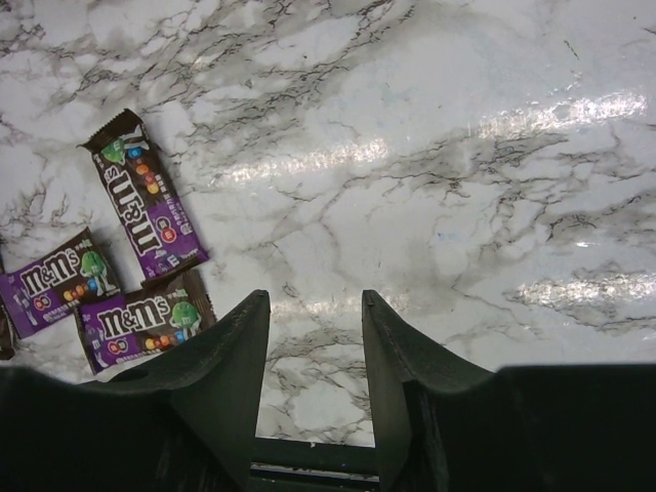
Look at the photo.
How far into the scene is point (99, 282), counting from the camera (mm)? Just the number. 344
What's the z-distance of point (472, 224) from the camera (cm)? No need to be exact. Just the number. 25
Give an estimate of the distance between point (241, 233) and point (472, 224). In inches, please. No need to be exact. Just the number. 6
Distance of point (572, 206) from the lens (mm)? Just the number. 235
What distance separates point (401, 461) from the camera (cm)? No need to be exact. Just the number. 7
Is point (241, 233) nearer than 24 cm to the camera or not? No
